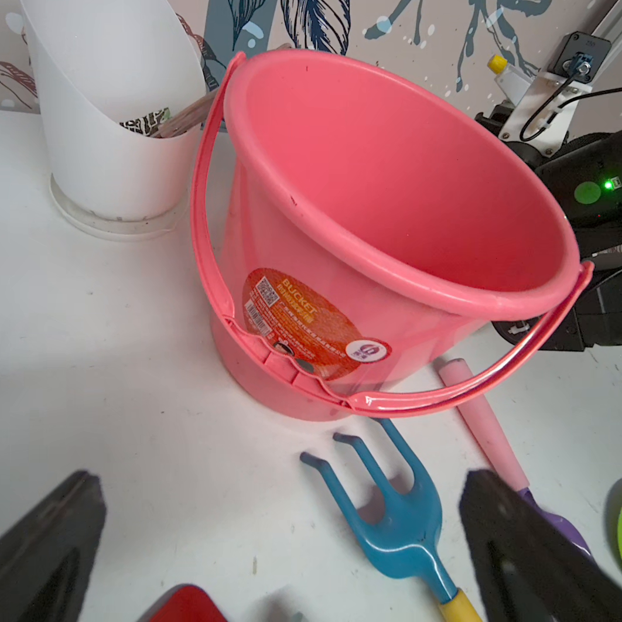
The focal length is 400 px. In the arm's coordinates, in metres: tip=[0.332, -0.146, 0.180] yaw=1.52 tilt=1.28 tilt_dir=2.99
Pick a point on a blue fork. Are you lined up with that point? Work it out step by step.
Blue fork: pixel (398, 542)
Spot straight below the gripper: (181, 596)
Gap right in the image ≈ 0.125 m
Gap up in the image ≈ 0.026 m
Image right, in the arm's axes = (cos(yaw), sin(yaw)) = (cos(1.52), sin(1.52)) = (0.051, 0.999)
Image up, in the arm's axes = (-sin(yaw), cos(yaw)) = (-0.999, 0.051)
Move = gap right * image right + gap up * image up = 0.125 * (0.051, 0.999) + 0.026 * (-0.999, 0.051) = (-0.020, 0.126) m
New position = tip + move = (0.332, -0.146) + (-0.020, 0.126) = (0.312, -0.020) m
Distance to move = sqrt((-0.020)^2 + 0.126^2) = 0.128 m
Lined up (within 0.02 m)? 0.128 >= 0.02, so no
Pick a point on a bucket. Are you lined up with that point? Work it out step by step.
Bucket: pixel (328, 279)
Spot straight below the gripper: (181, 596)
Gap right in the image ≈ 0.029 m
Gap up in the image ≈ 0.092 m
Image right, in the arm's axes = (cos(yaw), sin(yaw)) = (cos(1.52), sin(1.52)) = (0.051, 0.999)
Image up, in the arm's axes = (-sin(yaw), cos(yaw)) = (-0.999, 0.051)
Move = gap right * image right + gap up * image up = 0.029 * (0.051, 0.999) + 0.092 * (-0.999, 0.051) = (-0.090, 0.034) m
New position = tip + move = (0.332, -0.146) + (-0.090, 0.034) = (0.242, -0.112) m
Distance to move = sqrt((-0.090)^2 + 0.034^2) = 0.096 m
Lined up (within 0.02 m)? 0.096 >= 0.02, so no
